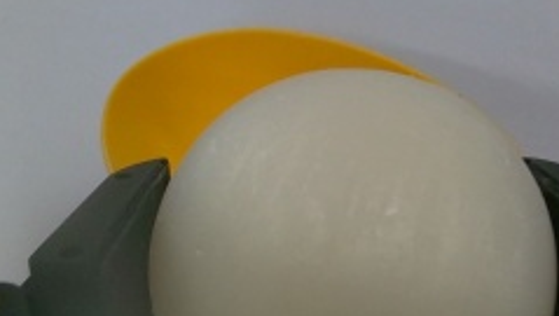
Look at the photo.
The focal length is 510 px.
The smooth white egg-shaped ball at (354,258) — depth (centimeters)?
6.9

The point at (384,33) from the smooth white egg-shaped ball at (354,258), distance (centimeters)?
15.6

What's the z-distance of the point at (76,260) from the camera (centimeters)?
6.7

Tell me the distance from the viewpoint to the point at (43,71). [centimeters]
23.5

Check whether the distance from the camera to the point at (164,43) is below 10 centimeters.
no

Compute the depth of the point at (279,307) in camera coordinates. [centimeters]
7.0

